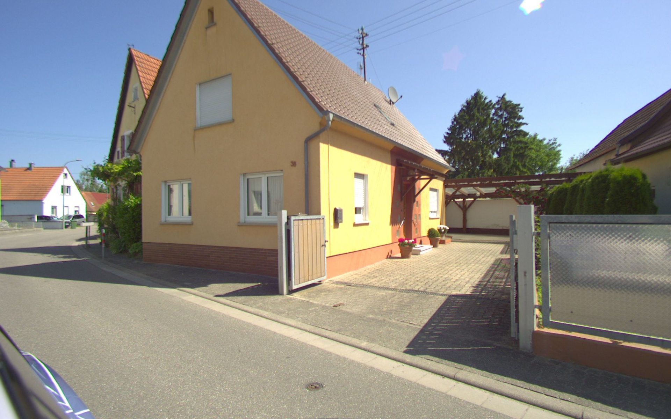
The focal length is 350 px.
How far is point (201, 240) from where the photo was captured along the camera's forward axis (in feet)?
31.7

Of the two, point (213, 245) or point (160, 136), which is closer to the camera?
point (213, 245)

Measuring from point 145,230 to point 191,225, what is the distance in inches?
92.5

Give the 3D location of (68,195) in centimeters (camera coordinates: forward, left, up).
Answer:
(5085, 3823, 182)

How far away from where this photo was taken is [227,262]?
9.17 metres

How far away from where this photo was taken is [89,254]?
1481 centimetres

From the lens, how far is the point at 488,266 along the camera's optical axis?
9645mm

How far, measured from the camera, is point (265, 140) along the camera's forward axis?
847 centimetres

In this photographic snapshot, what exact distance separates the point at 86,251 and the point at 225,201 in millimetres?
11197

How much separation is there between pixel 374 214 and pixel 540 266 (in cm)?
638

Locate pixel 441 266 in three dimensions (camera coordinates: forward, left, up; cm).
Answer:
(965, -309, -158)

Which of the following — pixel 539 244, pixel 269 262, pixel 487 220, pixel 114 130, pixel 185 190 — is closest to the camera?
pixel 539 244

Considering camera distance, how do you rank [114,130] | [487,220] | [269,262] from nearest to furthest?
1. [269,262]
2. [114,130]
3. [487,220]

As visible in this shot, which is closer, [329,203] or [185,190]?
[329,203]

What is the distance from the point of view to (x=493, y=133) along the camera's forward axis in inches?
1670

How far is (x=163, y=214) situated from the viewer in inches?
424

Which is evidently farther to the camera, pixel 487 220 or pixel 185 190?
pixel 487 220

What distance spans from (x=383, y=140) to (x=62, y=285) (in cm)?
859

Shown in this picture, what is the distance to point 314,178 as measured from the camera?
7699 millimetres

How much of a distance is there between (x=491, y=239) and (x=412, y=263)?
434 inches

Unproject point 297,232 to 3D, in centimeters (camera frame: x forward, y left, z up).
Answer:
(661, 62, -44)

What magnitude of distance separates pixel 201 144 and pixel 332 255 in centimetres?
491

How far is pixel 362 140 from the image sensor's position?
9393 millimetres
